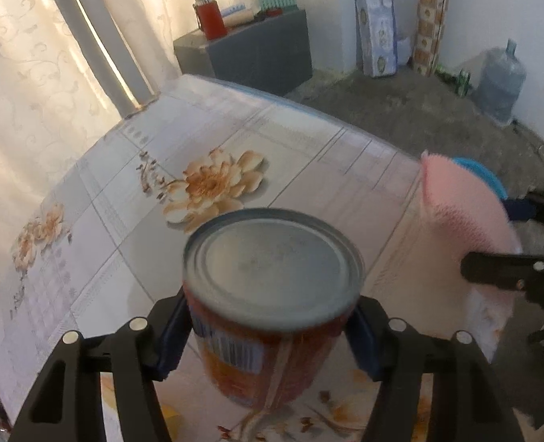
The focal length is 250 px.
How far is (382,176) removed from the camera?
0.205m

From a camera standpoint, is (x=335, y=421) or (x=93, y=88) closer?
(x=335, y=421)

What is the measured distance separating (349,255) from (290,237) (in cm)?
2.2

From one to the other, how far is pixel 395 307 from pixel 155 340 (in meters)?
0.150

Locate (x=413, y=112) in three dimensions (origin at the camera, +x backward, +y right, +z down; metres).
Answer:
(-0.908, 0.648, -0.486)

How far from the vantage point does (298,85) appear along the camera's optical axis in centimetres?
108.4

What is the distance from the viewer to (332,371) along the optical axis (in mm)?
136

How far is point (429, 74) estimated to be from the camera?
103.7cm

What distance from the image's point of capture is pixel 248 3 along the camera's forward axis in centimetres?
74.0

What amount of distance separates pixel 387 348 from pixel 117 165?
34.0 cm

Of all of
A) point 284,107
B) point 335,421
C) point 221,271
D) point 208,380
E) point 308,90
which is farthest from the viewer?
point 308,90

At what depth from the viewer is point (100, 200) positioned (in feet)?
0.824

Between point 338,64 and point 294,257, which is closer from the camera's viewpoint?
point 294,257

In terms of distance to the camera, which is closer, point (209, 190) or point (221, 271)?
point (221, 271)

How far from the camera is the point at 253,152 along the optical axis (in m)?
0.244

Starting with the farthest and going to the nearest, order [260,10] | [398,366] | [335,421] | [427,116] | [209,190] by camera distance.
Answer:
[427,116] → [260,10] → [209,190] → [335,421] → [398,366]

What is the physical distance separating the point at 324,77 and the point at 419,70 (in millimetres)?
609

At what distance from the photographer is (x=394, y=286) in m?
0.156

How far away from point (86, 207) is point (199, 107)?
203 mm

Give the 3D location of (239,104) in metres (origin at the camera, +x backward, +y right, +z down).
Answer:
(-0.293, -0.041, -0.151)

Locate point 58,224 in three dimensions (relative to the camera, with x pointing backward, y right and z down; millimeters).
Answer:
(-249, -297, 7)

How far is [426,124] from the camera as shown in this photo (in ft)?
2.826

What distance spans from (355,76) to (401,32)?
0.424 m
